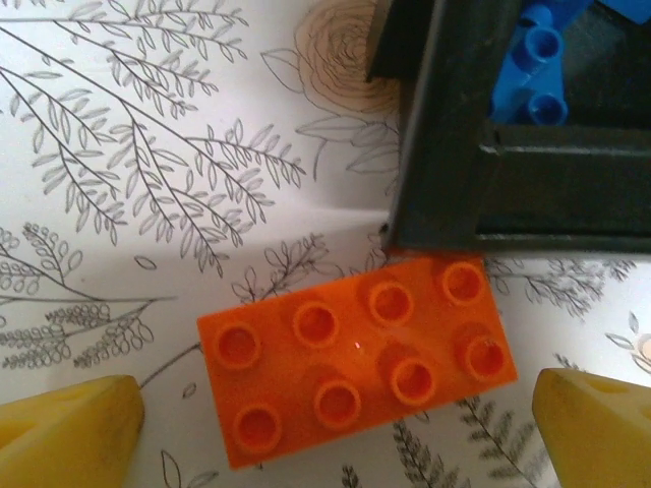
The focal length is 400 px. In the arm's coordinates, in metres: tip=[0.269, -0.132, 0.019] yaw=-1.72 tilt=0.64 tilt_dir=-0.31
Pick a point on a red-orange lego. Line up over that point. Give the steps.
Red-orange lego: at (329, 361)
Where the gripper would land: (336, 389)
Gap right in the image ~ -0.003 m
Gap up in the image ~ 0.008 m
Image right, in the arm's axes = (cos(yaw), sin(yaw)) = (cos(-1.72), sin(-1.72)) = (-0.149, -0.989)
Image up, in the arm's axes = (-sin(yaw), cos(yaw)) = (0.989, -0.149)
Move = gap right * image right + gap up * image up = -0.003 * (-0.149, -0.989) + 0.008 * (0.989, -0.149) = (0.008, 0.002) m
New position = tip + move = (0.269, -0.132) + (0.008, 0.002) = (0.277, -0.130) m
Length of the move = sqrt(0.008**2 + 0.002**2) = 0.008 m
Lined up before moving (within 0.02 m)? 0.008 < 0.02, so yes
